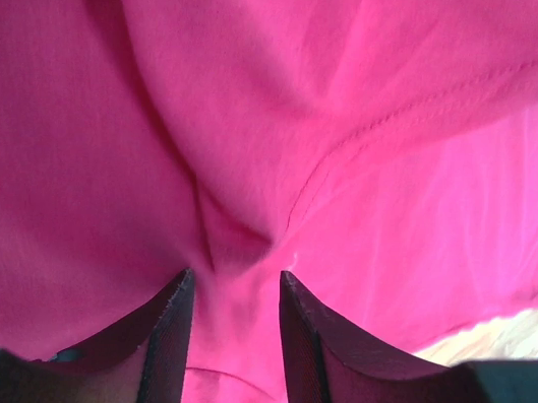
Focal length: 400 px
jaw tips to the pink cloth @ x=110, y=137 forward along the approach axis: 0.014 metres.
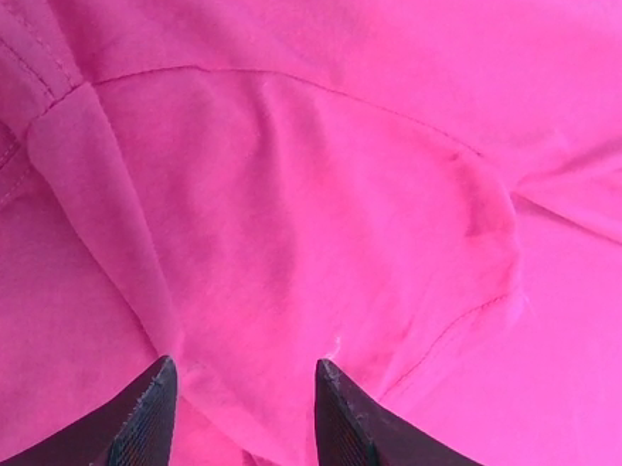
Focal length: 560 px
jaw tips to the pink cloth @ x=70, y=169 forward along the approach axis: 0.048 metres.
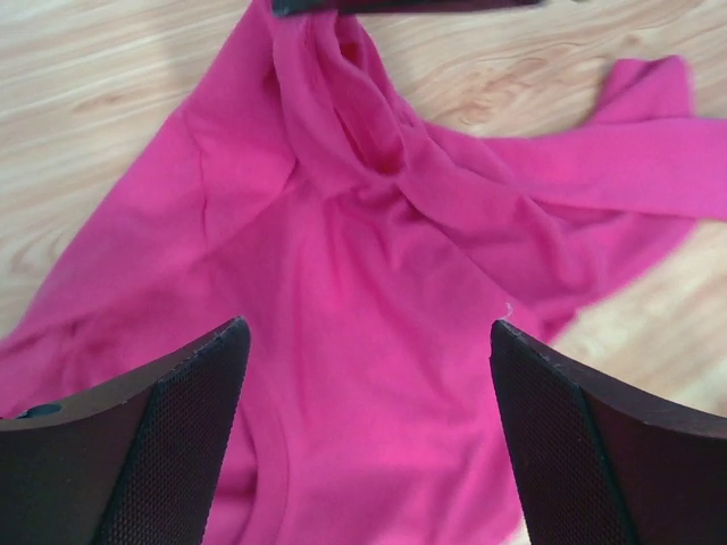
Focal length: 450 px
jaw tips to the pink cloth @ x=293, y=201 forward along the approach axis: 0.122 metres.
